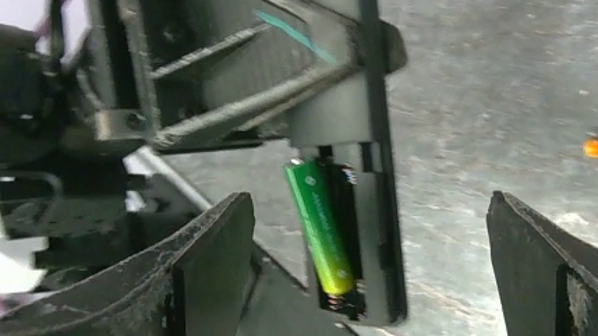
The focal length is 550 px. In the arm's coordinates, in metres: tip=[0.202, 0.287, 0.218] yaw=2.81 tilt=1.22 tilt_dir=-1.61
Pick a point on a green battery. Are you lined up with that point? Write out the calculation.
Green battery: pixel (305, 179)
Where the gripper would land if it went straight down: (386, 206)
Gap right in the picture: about -0.023 m
Gap up in the picture: about 0.009 m
Picture right, in the arm's axes = (cos(yaw), sin(yaw)) = (cos(2.81), sin(2.81)) = (-0.946, 0.326)
Picture up, in the arm's axes = (-sin(yaw), cos(yaw)) = (-0.326, -0.946)
Move = gap right * picture right + gap up * picture up = -0.023 * (-0.946, 0.326) + 0.009 * (-0.326, -0.946) = (0.019, -0.016) m
Target = tip + move = (0.202, 0.287) + (0.019, -0.016) = (0.221, 0.271) m
Length of the move = sqrt(0.019^2 + (-0.016)^2) = 0.025 m
Lined up (within 0.02 m)? 0.025 >= 0.02, so no
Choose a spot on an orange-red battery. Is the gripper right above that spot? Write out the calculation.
Orange-red battery: pixel (594, 147)
Where the gripper would land if it went straight down: (386, 206)
Gap right in the picture: about 0.007 m
Gap up in the picture: about 0.048 m
Picture right, in the arm's axes = (cos(yaw), sin(yaw)) = (cos(2.81), sin(2.81)) = (-0.946, 0.326)
Picture up, in the arm's axes = (-sin(yaw), cos(yaw)) = (-0.326, -0.946)
Move = gap right * picture right + gap up * picture up = 0.007 * (-0.946, 0.326) + 0.048 * (-0.326, -0.946) = (-0.022, -0.043) m
Target = tip + move = (0.202, 0.287) + (-0.022, -0.043) = (0.180, 0.244) m
Length of the move = sqrt((-0.022)^2 + (-0.043)^2) = 0.048 m
Lined up (within 0.02 m)? 0.048 >= 0.02, so no
